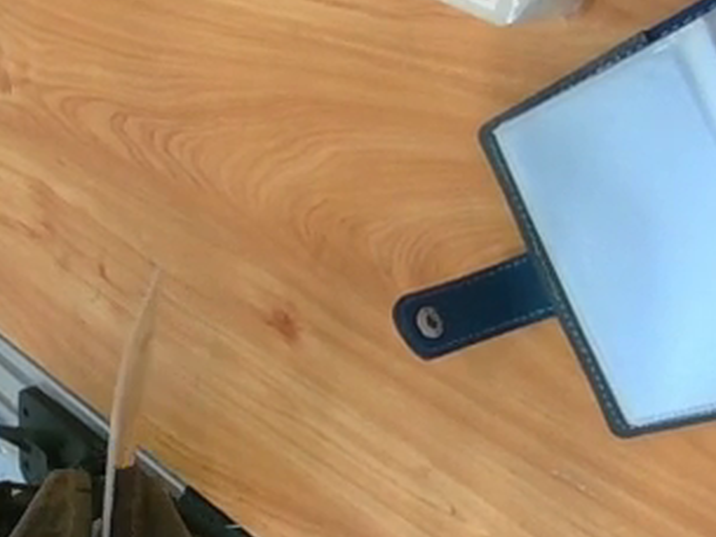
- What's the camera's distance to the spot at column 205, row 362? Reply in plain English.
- Close to 462 mm.
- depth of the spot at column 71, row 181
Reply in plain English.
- Roughly 505 mm.
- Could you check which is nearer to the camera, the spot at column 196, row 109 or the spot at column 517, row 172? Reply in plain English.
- That's the spot at column 517, row 172.
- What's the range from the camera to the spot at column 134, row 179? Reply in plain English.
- Close to 468 mm.
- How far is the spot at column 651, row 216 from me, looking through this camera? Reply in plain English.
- That's 294 mm.
